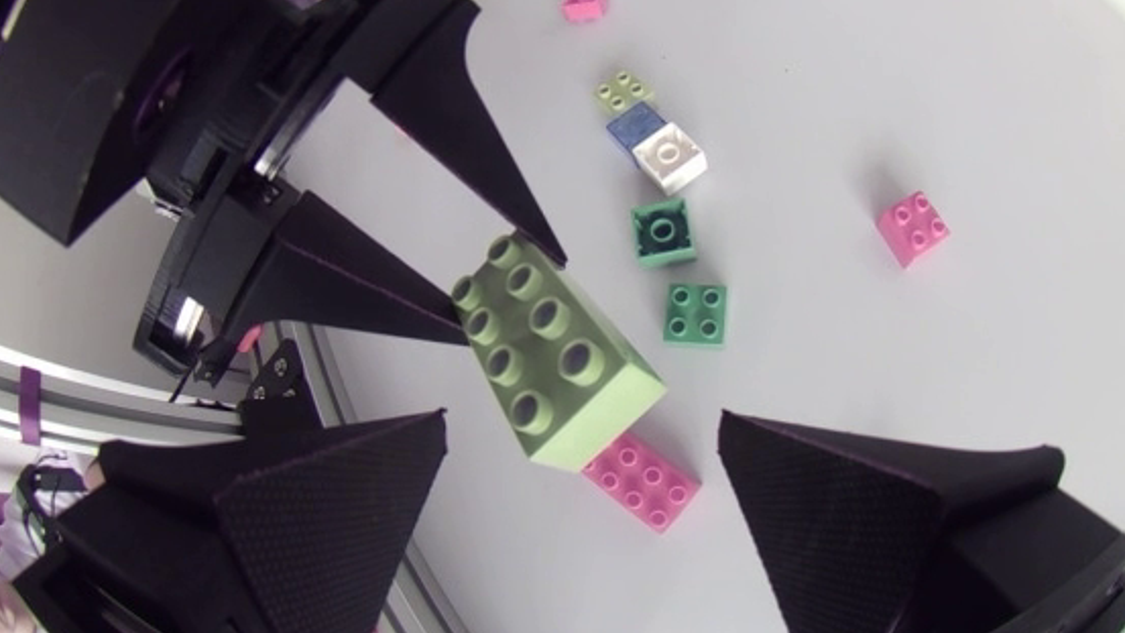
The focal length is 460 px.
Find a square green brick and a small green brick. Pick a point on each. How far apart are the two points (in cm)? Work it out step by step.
Square green brick: pixel (576, 385), depth ≈ 9.7 cm
Small green brick: pixel (698, 300), depth ≈ 23.6 cm
Gap in the image plane ≈ 6.2 cm
Depth gap = 23.6 - 9.7 = 13.9 cm
Total distance = √(gap in the image plane² + depth gap²) = √(6.2² + 13.9²) = 15.2 cm
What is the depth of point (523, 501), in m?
0.259
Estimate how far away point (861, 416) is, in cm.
20.8
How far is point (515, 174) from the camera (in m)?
0.113
